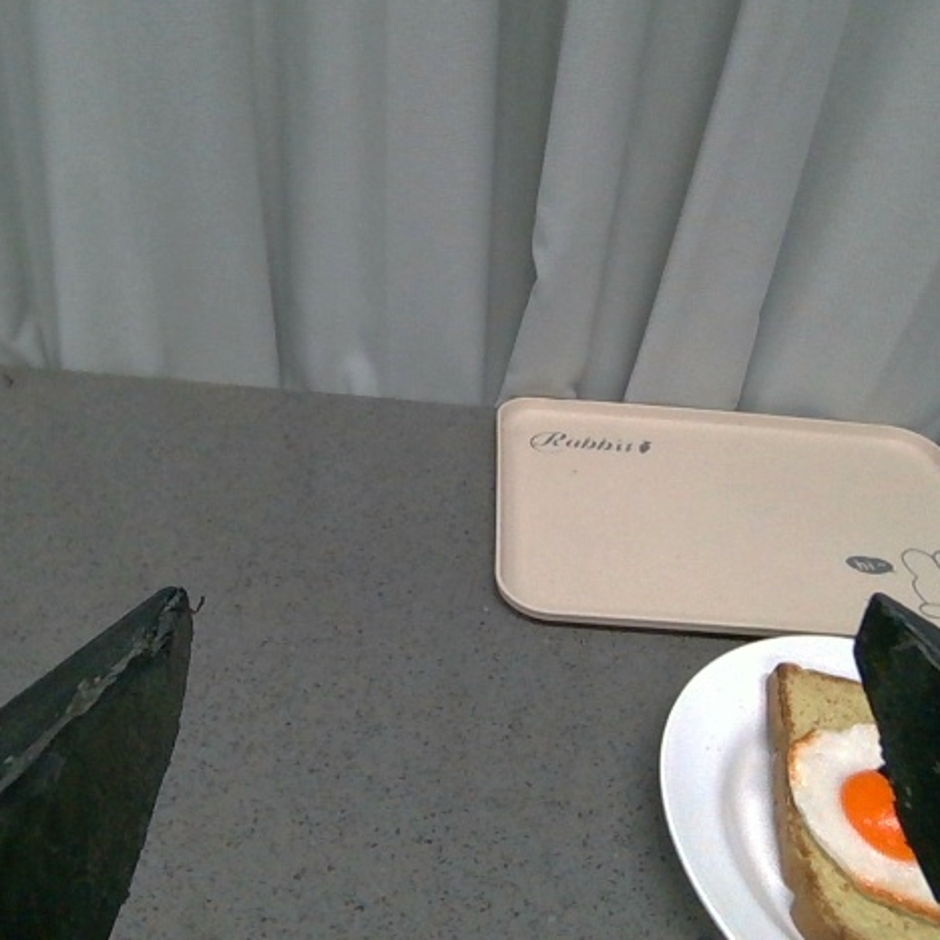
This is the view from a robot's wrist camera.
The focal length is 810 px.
How close are the fingertips to the plate @ (x=714, y=760), distance-wise? No need to be exact. Answer: 33 centimeters
Which way is the fried egg @ (x=842, y=798) from the hand, and how far along each of the hand's axes? No need to be exact. Answer: 17 centimeters right; 24 centimeters down; 16 centimeters forward
